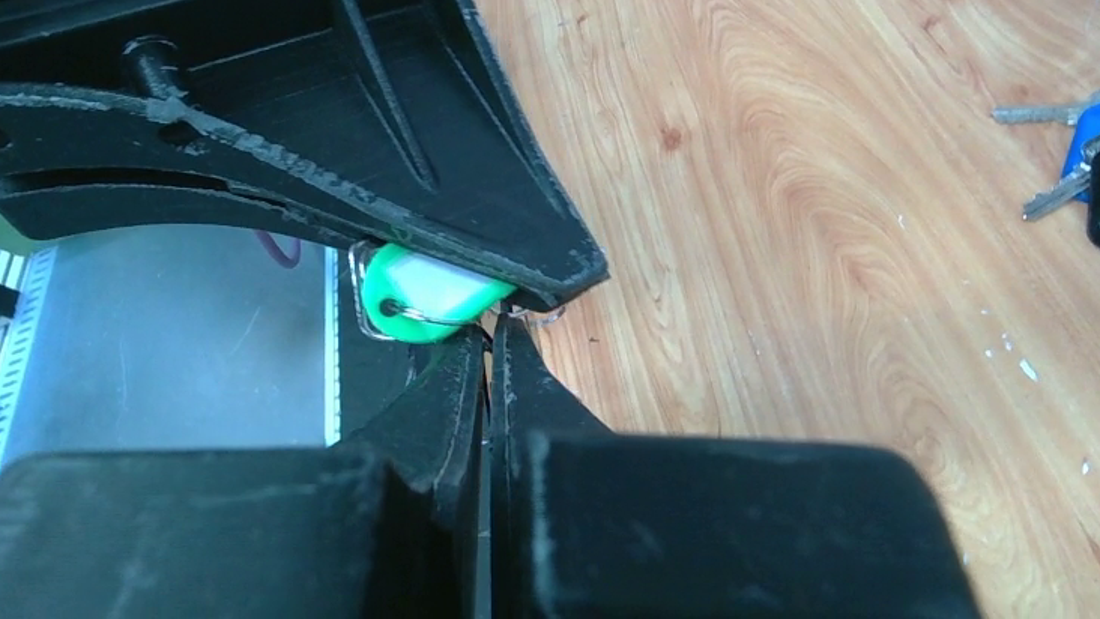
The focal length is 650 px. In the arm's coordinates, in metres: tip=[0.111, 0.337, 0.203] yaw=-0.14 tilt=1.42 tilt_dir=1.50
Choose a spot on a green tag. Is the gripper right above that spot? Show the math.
Green tag: pixel (412, 281)
Spot straight below the gripper: (462, 332)
Error right in the image ≈ 0.004 m
Error up in the image ≈ -0.001 m
Image right, in the arm's axes = (cos(yaw), sin(yaw)) = (cos(-0.14), sin(-0.14)) = (0.990, -0.140)
Image up, in the arm's axes = (-sin(yaw), cos(yaw)) = (0.140, 0.990)
Move = error right × image right + error up × image up = 0.004 × (0.990, -0.140) + (-0.001) × (0.140, 0.990) = (0.004, -0.002) m
Target = tip + move = (0.111, 0.337) + (0.004, -0.002) = (0.115, 0.335) m
Distance to move = √(0.004² + (-0.002)²) = 0.004 m
Lined up (within 0.02 m)? 0.004 < 0.02, so yes
